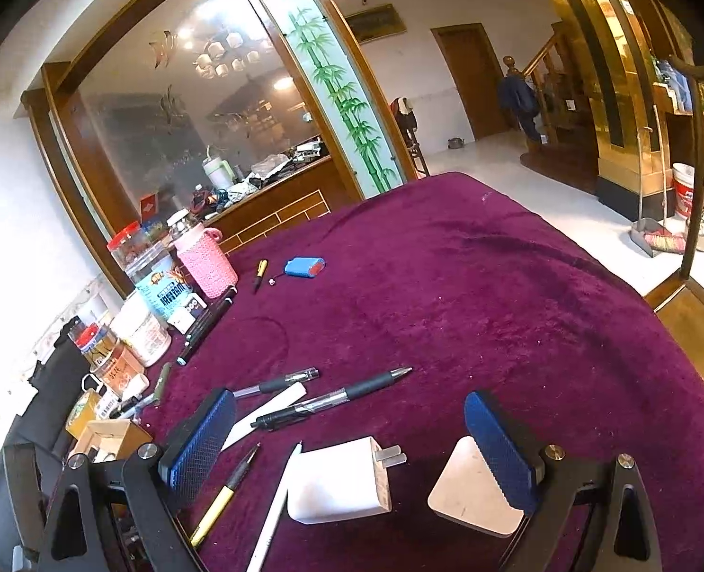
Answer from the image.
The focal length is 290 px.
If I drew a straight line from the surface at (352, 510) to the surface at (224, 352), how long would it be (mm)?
Roughly 301mm in a straight line.

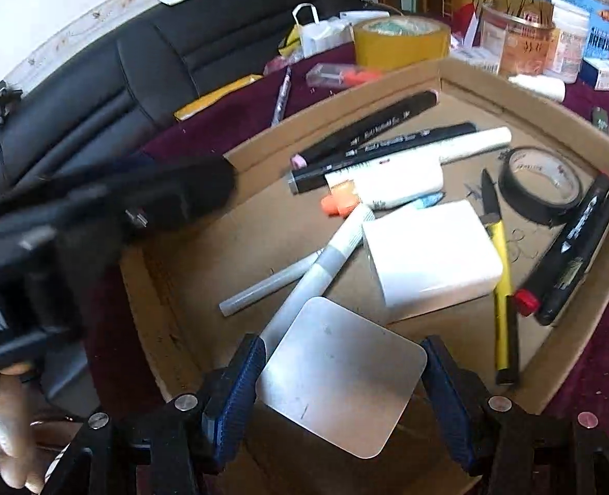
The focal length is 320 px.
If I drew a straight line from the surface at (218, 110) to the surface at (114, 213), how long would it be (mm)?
Roughly 282mm in a straight line.

